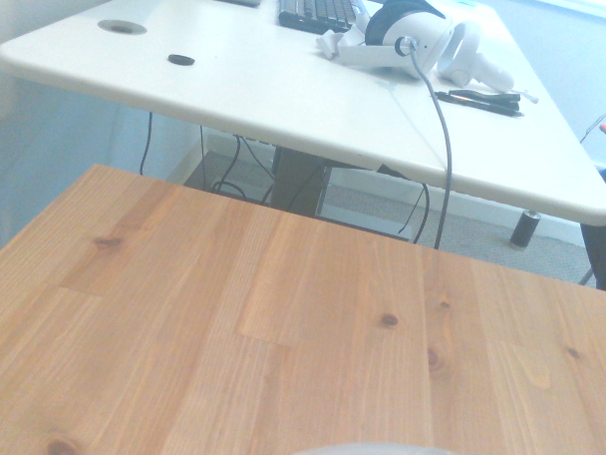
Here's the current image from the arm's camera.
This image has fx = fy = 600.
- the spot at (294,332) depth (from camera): 0.447 m
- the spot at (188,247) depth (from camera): 0.513 m
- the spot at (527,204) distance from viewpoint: 0.716 m
